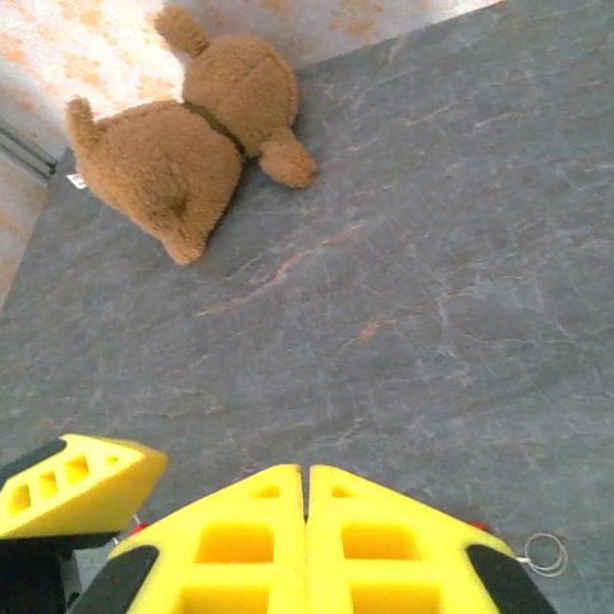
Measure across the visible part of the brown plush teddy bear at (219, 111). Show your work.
Actual span ~ 22.0 cm
Opposite edges: (120, 210), (278, 55)
Span in the image = sqrt((278 - 120)**2 + (210 - 55)**2) = 221 px
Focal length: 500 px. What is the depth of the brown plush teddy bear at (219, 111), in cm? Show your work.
Depth = focal length * actual span / span in the image = 500 * 22.0 / 221 = 49.8 cm
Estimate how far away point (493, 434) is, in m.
0.33
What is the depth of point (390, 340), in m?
0.39
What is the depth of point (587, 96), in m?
0.40
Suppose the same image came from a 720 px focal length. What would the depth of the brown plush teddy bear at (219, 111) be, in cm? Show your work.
Depth = focal length * actual span / span in the image = 720 * 22.0 / 221 = 71.7 cm
